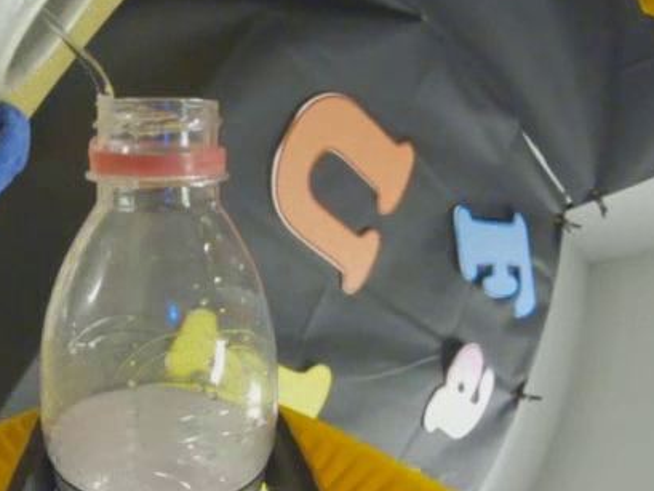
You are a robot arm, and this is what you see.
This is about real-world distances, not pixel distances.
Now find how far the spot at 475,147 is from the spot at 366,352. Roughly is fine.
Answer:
2 feet
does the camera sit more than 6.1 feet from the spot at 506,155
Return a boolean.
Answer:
false
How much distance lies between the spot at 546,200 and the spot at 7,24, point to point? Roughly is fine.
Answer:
6 feet
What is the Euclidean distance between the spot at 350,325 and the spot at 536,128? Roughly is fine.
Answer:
3 feet
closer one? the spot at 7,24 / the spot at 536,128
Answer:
the spot at 7,24
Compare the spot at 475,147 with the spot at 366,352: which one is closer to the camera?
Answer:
the spot at 366,352
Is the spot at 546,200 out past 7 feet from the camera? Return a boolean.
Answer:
false
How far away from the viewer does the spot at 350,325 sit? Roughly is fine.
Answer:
3 feet
